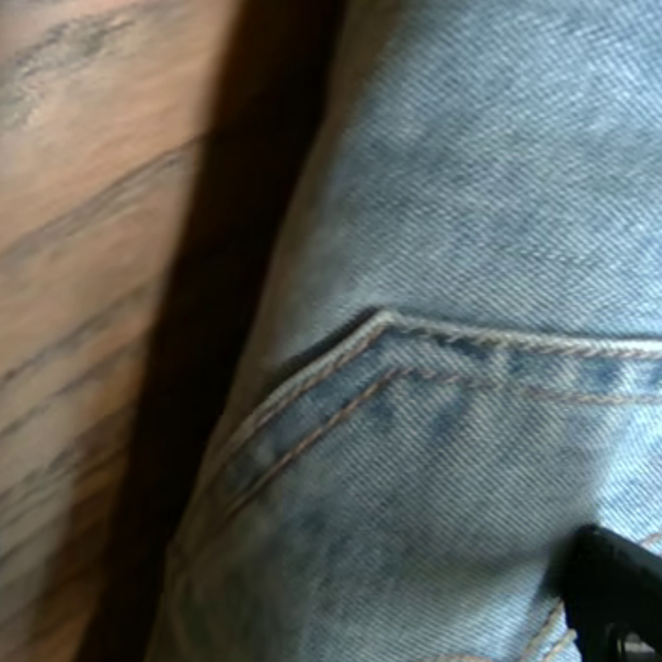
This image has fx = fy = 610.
[request] gap between jaw tips and the jeans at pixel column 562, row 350?
[reply] 5.2 cm
